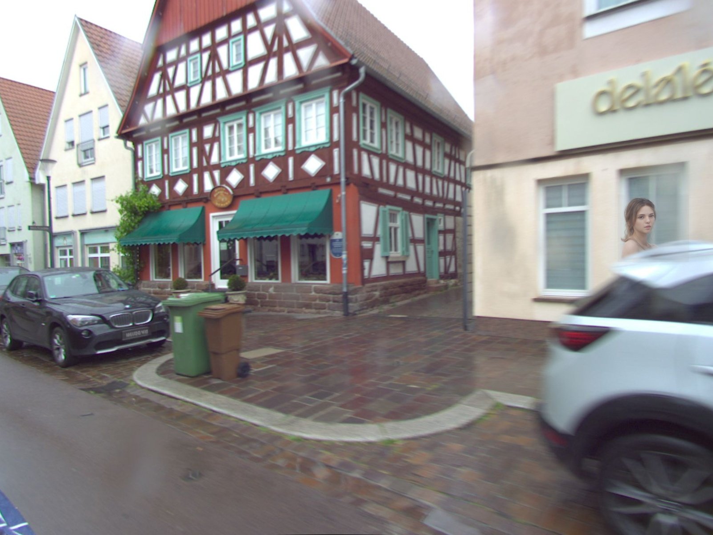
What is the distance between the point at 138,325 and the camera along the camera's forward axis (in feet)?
23.2

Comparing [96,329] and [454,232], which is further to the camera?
[454,232]

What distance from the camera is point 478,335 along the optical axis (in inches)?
305

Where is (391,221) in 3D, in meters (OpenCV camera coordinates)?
(0.99, -1.26, 12.68)

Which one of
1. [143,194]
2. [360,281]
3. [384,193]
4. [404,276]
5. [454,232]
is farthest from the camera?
[454,232]

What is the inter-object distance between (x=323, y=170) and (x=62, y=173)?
51.1 ft

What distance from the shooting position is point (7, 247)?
84.3 feet

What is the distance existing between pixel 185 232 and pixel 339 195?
521 centimetres

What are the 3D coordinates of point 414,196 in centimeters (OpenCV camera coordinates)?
(180, -216, 1397)

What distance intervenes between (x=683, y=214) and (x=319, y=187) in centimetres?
741

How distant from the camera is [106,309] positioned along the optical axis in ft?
22.5

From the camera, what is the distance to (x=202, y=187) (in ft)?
44.7

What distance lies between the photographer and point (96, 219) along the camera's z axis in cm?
1854

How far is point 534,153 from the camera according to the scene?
23.6 feet

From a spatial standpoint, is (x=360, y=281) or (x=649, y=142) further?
(x=360, y=281)

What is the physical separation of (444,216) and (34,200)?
22683mm

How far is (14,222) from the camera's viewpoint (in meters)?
25.1

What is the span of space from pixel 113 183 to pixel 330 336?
487 inches

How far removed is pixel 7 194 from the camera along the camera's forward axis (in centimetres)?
2545

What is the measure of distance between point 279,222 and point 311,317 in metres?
2.44

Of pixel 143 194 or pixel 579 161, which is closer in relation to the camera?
pixel 579 161

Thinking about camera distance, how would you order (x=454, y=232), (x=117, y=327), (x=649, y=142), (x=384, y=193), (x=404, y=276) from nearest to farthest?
(x=649, y=142), (x=117, y=327), (x=384, y=193), (x=404, y=276), (x=454, y=232)

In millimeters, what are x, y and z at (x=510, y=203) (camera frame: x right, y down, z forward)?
(2539, -1030, 7459)
